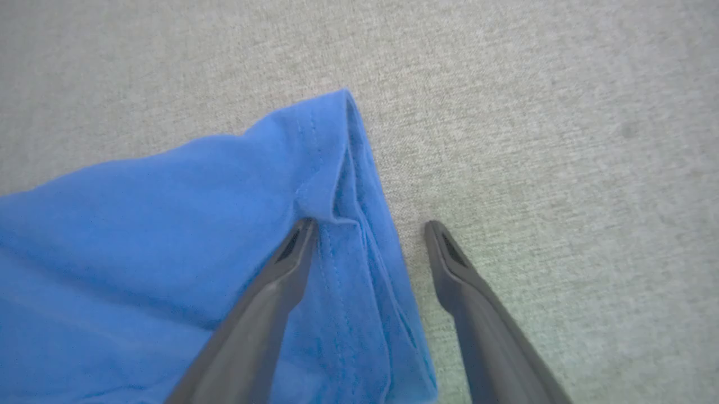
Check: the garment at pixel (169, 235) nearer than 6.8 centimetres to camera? No.
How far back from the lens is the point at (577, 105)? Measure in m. 0.099 metres.
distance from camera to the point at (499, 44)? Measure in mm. 106 millimetres.
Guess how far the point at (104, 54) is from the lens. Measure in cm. 13.7 centimetres.
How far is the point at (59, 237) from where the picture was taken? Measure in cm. 11.8 centimetres.
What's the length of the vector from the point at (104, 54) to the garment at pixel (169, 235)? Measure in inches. 4.2 inches.
